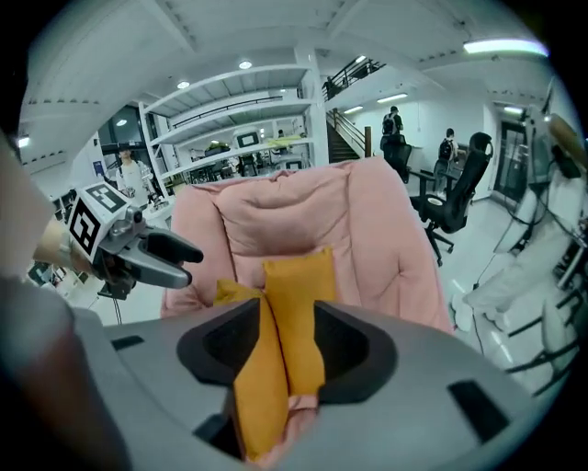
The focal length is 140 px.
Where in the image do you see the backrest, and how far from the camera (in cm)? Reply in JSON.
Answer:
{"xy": [303, 207], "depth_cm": 35.2}

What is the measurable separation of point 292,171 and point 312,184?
0.273 feet

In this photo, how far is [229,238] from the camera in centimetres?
38.9

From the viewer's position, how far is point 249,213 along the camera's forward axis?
0.35 meters

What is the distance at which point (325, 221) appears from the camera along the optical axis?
364 mm

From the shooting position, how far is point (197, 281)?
1.035 feet

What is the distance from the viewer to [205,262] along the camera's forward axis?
1.085 ft

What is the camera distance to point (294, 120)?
5.373 ft

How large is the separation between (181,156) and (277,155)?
1.48 meters

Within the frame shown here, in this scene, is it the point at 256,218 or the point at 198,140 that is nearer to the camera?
the point at 256,218

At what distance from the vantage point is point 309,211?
353mm

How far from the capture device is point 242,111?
1.08m

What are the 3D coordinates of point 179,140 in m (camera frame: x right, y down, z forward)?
(-1.455, -1.285, 1.362)

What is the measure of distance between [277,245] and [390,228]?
0.967 feet

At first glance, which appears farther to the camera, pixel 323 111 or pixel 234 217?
pixel 323 111

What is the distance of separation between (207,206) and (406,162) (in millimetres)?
2755

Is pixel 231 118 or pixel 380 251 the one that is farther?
pixel 231 118

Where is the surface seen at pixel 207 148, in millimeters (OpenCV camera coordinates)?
(-1038, -1124, 1471)
